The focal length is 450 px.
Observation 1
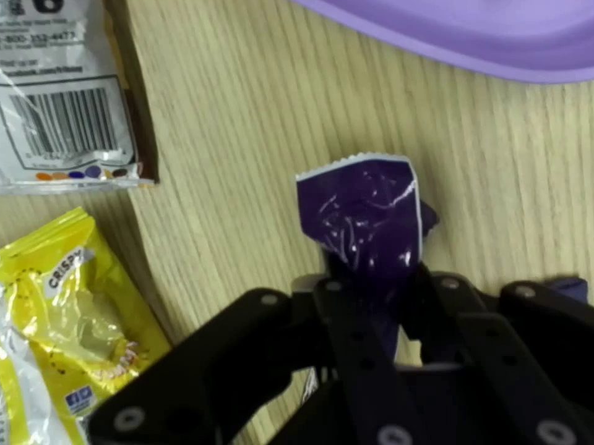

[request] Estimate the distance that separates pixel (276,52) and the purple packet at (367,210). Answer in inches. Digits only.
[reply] 2.8
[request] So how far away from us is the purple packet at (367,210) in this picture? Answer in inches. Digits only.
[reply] 5.5
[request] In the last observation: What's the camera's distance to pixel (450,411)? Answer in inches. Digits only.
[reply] 3.3
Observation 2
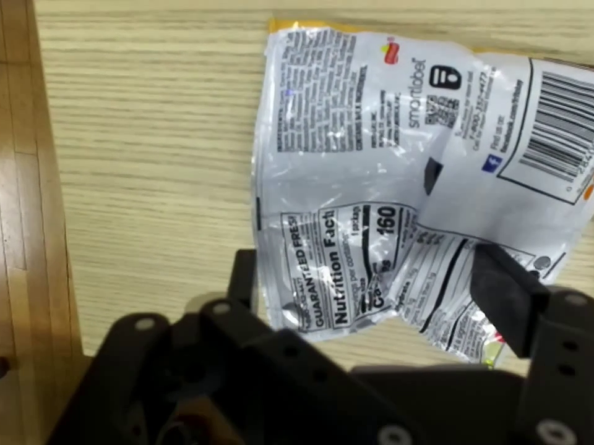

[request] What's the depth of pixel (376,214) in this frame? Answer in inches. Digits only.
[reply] 6.6
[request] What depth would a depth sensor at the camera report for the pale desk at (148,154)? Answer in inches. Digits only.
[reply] 7.7
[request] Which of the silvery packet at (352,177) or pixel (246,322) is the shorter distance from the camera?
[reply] pixel (246,322)
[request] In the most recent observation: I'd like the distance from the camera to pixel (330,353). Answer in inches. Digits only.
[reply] 8.5
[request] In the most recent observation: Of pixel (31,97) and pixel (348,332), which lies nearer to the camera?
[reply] pixel (348,332)
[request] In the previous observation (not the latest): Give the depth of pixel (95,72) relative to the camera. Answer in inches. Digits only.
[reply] 6.2
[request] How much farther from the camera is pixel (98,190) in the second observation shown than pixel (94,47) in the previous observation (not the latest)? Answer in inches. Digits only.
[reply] 1.9
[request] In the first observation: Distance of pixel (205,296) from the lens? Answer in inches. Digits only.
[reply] 7.9
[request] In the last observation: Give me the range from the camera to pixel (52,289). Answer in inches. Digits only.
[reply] 46.8
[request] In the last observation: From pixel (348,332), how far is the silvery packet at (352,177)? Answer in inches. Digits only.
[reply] 2.4
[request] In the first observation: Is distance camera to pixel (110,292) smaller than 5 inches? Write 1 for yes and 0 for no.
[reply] 0
